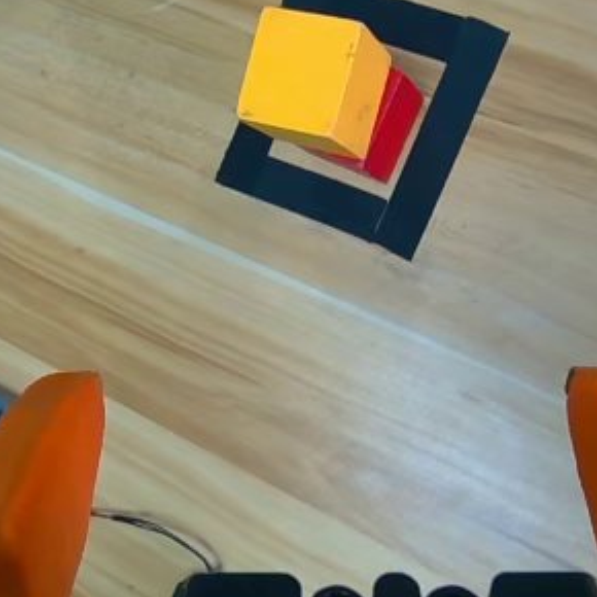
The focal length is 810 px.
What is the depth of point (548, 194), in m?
0.330
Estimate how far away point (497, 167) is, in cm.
33.6
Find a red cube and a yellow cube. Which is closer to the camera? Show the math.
Red cube: at (402, 99), depth ≈ 32.3 cm
Yellow cube: at (315, 77), depth ≈ 27.8 cm
Depths: 27.8 < 32.3
Answer: yellow cube
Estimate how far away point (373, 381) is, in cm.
35.7
